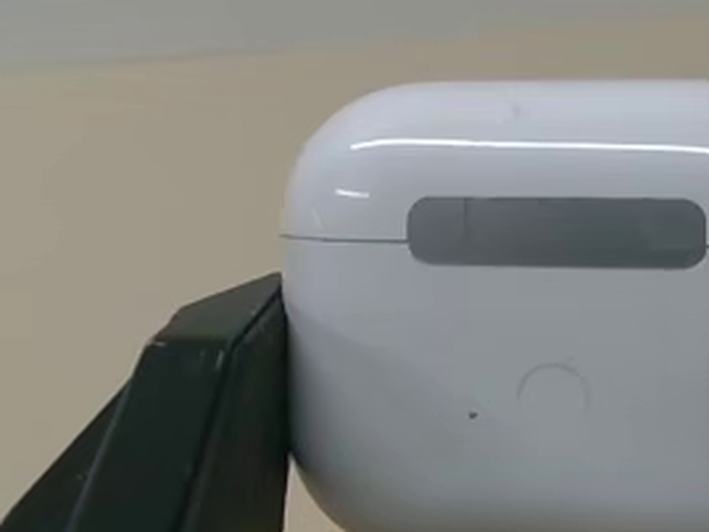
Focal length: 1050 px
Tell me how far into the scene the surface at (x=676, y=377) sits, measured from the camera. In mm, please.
82 mm.

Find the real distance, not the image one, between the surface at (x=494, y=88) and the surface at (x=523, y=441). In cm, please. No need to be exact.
3 cm.

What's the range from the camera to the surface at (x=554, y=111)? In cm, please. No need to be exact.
9 cm.

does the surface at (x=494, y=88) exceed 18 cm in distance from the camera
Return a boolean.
False

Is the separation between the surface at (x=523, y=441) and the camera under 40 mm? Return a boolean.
False

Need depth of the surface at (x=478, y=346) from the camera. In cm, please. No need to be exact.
9 cm.

